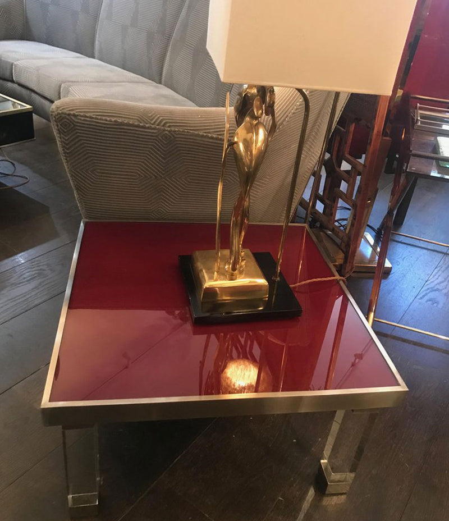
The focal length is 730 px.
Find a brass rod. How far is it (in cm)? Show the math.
Location: (293, 181)
Opposite edges: (276, 279), (307, 94)
Size in pixels = sqrt((307 - 276)^2 + (279 - 94)^2) = 188 px
Real size: about 33.0 cm
Depth = focal length * real size / size in pixels = 730 * 33.0 / 188 = 128.1 cm
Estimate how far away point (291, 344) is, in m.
1.301
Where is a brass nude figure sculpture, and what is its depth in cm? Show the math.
Location: (248, 164)
Opposite edges: (224, 310), (255, 86)
Size in pixels = sqrt((255 - 224)^2 + (310 - 86)^2) = 226 px
Real size: about 41.5 cm
Depth = focal length * real size / size in pixels = 730 * 41.5 / 226 = 134.0 cm
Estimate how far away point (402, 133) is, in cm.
171.3
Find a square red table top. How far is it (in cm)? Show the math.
Location: (205, 362)
Opposite edges: (62, 323), (387, 356)
Size in pixels = sqrt((387 - 62)^2 + (356 - 323)^2) = 327 px
Real size: about 57.3 cm
Depth = focal length * real size / size in pixels = 730 * 57.3 / 327 = 127.9 cm
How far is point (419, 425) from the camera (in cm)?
159.6
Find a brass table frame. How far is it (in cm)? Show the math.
Location: (209, 409)
Opposite edges: (46, 423), (406, 392)
Size in pixels = sqrt((406 - 46)^2 + (423 - 392)^2) = 361 px
Real size: about 60.0 cm
Depth = focal length * real size / size in pixels = 730 * 60.0 / 361 = 121.3 cm
